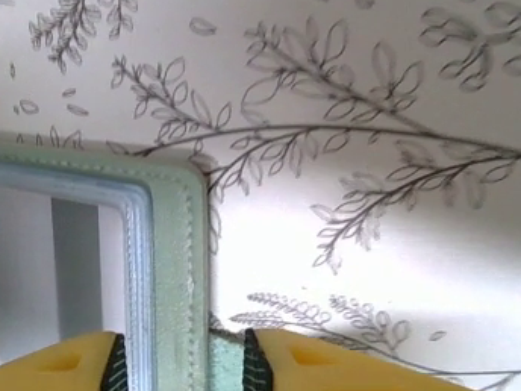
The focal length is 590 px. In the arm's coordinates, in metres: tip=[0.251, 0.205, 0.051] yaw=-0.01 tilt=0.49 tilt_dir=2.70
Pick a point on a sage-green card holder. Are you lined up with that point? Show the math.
Sage-green card holder: at (11, 249)
Going straight down, the gripper lands at: (265, 254)
Offset right in the image ≈ -0.064 m
Offset up in the image ≈ -0.008 m
Image right, in the arm's axes = (cos(yaw), sin(yaw)) = (cos(-0.01), sin(-0.01)) = (1.000, -0.010)
Image up, in the arm's axes = (-sin(yaw), cos(yaw)) = (0.010, 1.000)
Move = offset right · image right + offset up · image up = -0.064 · (1.000, -0.010) + (-0.008) · (0.010, 1.000) = (-0.064, -0.007) m
New position = tip + move = (0.251, 0.205) + (-0.064, -0.007) = (0.187, 0.198) m
Length of the move = √((-0.064)² + (-0.007)²) = 0.064 m
Lined up (within 0.02 m)? 0.064 ≥ 0.02, so no
